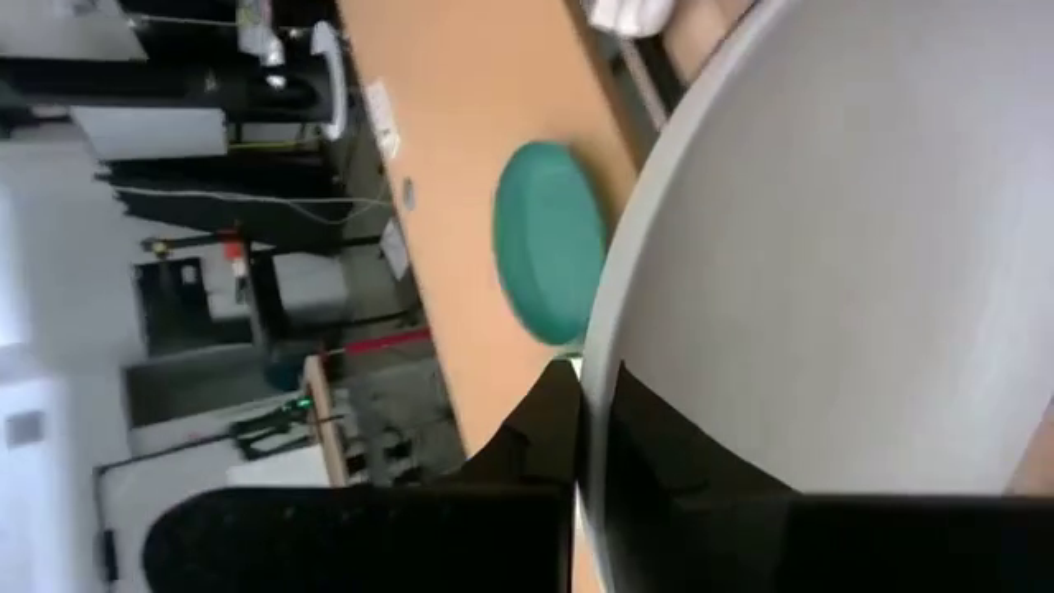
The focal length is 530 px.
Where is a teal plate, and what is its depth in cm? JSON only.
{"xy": [552, 264], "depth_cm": 70.4}
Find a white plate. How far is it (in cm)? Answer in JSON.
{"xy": [857, 280], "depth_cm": 13.5}
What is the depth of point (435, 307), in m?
1.155
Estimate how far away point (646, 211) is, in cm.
8.8
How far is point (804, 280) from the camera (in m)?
0.129
